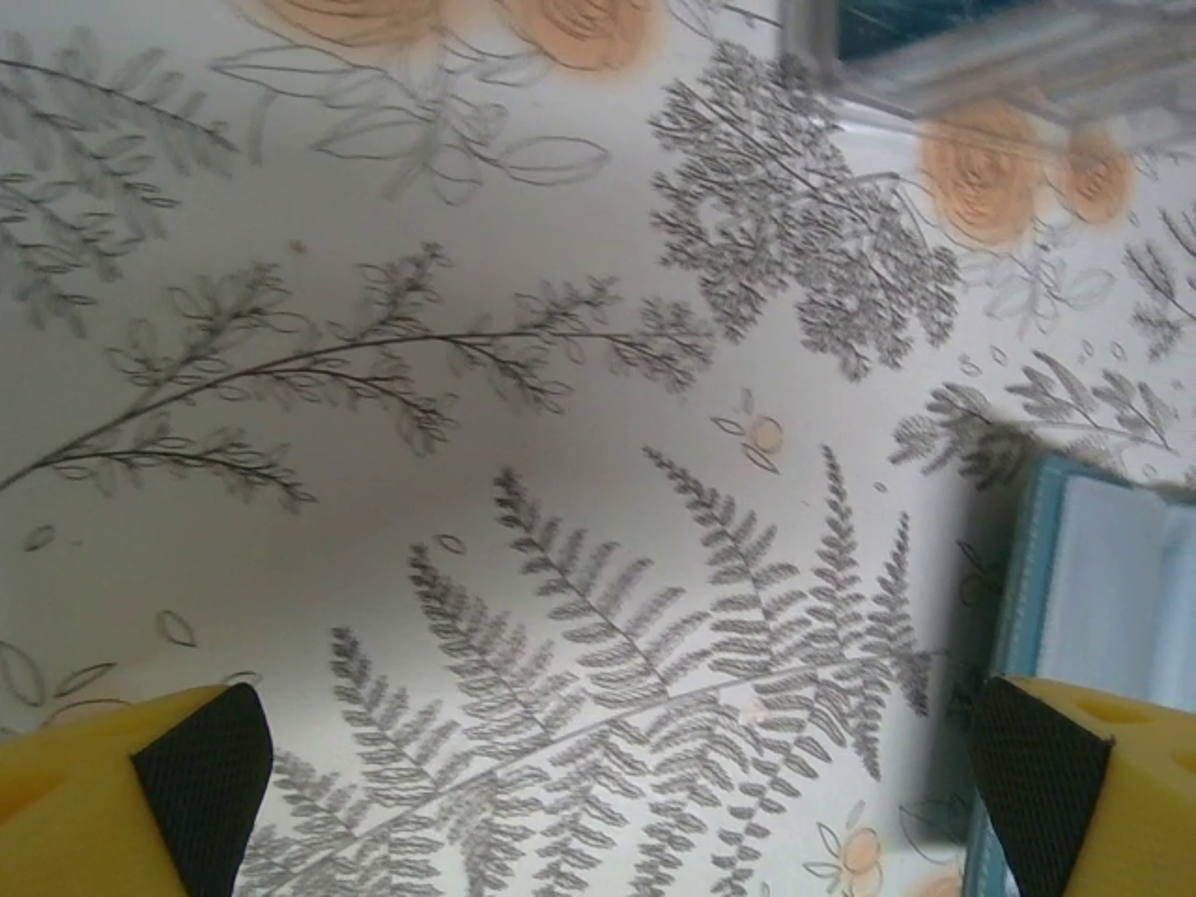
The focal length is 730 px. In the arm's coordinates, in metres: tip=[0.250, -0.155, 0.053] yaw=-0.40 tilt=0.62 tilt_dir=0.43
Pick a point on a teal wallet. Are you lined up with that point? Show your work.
Teal wallet: pixel (1112, 598)
Going straight down, the gripper lands at: (518, 640)
Error right in the picture ≈ 0.153 m
Error up in the picture ≈ -0.007 m (measured parallel to the ground, though from here the point appears above the landing spot)
Picture right, in the arm's axes = (cos(yaw), sin(yaw)) = (cos(-0.40), sin(-0.40)) = (0.921, -0.389)
Picture up, in the arm's axes = (-sin(yaw), cos(yaw)) = (0.389, 0.921)
Move = error right * picture right + error up * picture up = 0.153 * (0.921, -0.389) + (-0.007) * (0.389, 0.921) = (0.138, -0.066) m
New position = tip + move = (0.250, -0.155) + (0.138, -0.066) = (0.388, -0.221) m
Length of the move = sqrt(0.138^2 + (-0.066)^2) = 0.153 m
Lined up (within 0.02 m)? 0.153 >= 0.02, so no
